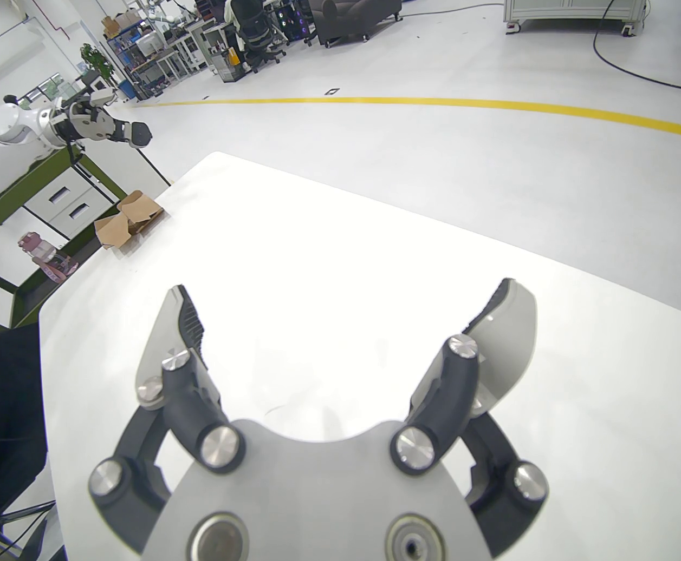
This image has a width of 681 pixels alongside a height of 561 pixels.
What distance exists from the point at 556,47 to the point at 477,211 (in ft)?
5.483

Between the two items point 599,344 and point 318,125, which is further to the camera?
point 318,125

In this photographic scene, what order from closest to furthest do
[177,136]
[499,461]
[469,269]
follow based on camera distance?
[499,461] < [469,269] < [177,136]

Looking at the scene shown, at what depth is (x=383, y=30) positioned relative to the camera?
2.597 meters

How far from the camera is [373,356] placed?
0.889ft

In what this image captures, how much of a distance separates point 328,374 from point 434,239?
0.657ft

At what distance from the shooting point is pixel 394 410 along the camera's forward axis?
0.786 feet

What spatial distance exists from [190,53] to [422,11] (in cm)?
306.3

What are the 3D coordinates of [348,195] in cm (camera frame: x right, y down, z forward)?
(1.2, -14.2, 41.0)

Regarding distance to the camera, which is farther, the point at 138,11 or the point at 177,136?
the point at 138,11

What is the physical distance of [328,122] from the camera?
1.774 metres

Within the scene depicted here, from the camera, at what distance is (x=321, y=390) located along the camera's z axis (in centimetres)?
26.9

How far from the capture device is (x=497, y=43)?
69.50 inches

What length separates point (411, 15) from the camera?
8.640 feet

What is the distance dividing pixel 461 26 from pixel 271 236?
311.0cm

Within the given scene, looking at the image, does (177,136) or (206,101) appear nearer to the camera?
(177,136)

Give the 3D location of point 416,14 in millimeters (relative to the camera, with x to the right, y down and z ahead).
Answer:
(886, -3061, 2601)

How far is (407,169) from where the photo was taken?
1.301 meters

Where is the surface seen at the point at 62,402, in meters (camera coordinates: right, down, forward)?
(-0.438, 0.195, 0.369)

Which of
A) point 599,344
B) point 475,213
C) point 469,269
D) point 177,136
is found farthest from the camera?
point 177,136

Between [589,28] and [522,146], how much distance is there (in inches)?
64.63

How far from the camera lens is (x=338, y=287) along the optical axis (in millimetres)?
326

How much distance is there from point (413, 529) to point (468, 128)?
1.721 meters
